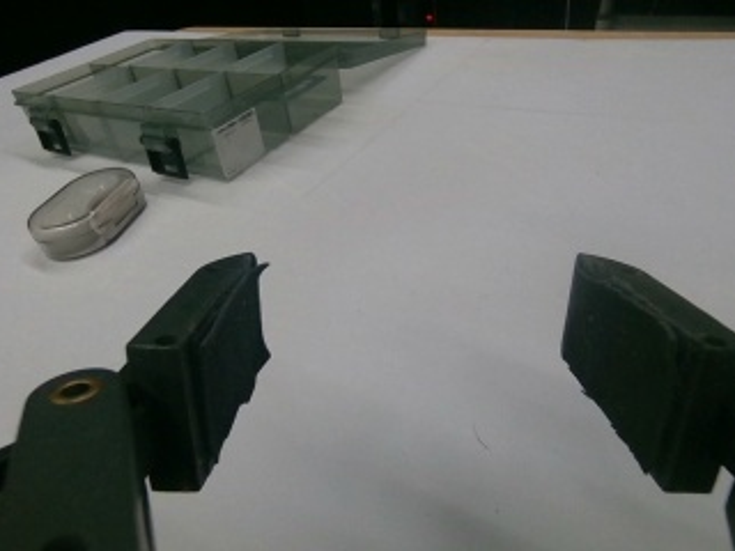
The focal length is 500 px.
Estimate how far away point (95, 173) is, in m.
0.275
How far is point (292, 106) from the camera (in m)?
0.313
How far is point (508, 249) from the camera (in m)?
0.208
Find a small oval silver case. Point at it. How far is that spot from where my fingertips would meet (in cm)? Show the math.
Where the fingertips would meet: pixel (412, 304), depth ≈ 11.2 cm
Small oval silver case: pixel (81, 219), depth ≈ 23.8 cm
Forward = object depth − fingertip depth = 23.8 − 11.2 = 12.6 cm
Right of the fingertips ≈ -14.9 cm
Down from the fingertips ≈ -3.3 cm
Straight-line distance = √(forward² + right² + down²) = √(12.6² + (-14.9)² + (-3.3)²) = 19.8 cm
